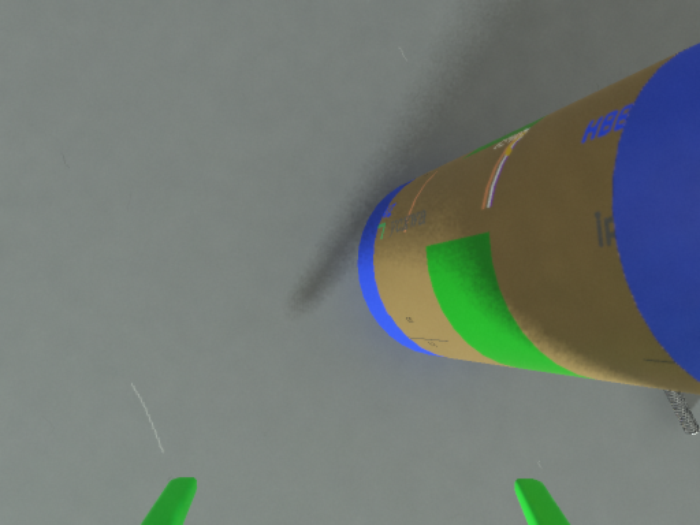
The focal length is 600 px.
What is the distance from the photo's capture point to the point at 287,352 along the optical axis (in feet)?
0.656

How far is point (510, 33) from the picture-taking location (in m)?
0.240

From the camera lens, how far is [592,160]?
0.342 feet

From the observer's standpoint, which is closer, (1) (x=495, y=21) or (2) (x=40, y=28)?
(2) (x=40, y=28)

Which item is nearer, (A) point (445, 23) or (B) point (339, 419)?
(B) point (339, 419)

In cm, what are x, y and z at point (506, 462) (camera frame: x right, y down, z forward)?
(5.8, 7.5, 22.4)

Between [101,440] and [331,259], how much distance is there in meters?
0.091

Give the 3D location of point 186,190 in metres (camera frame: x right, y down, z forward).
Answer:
(-0.052, -0.023, 0.193)

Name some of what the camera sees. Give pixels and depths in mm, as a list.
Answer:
- bottle [557, 241]: 111 mm

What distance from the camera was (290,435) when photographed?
198mm

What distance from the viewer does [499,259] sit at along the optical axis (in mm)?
129

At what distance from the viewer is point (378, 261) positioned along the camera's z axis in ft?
0.631

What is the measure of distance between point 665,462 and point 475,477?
3.55 inches

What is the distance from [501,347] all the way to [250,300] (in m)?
0.086

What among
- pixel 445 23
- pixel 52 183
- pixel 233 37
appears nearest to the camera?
pixel 52 183

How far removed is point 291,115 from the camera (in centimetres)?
20.7

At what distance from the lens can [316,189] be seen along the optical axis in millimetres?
208
